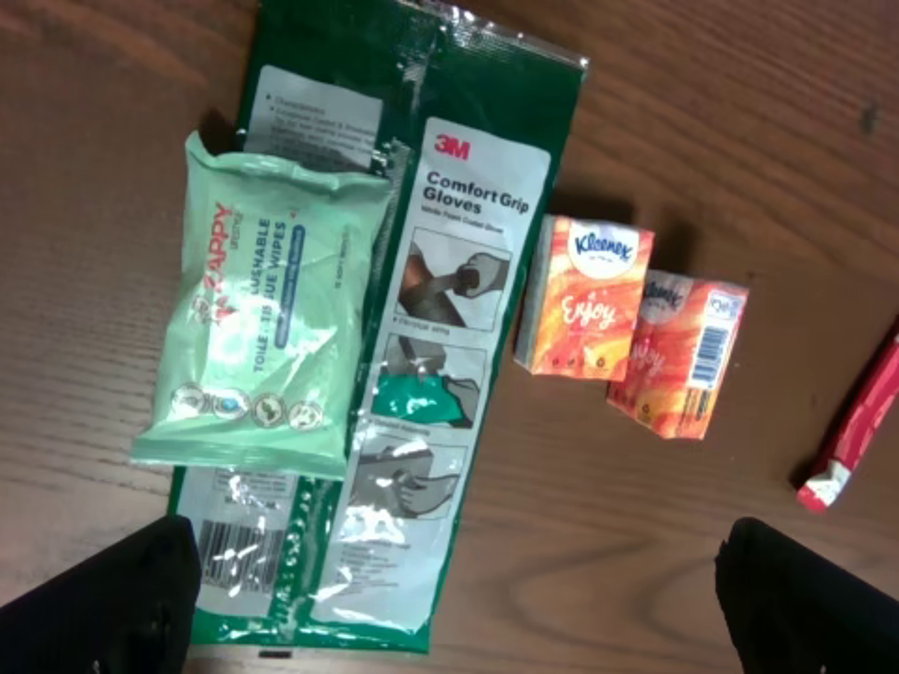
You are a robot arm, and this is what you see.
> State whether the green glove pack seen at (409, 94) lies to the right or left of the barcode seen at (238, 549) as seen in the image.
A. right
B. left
A
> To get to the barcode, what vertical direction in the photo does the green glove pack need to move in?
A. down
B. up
A
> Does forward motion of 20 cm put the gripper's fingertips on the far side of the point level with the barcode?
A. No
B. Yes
B
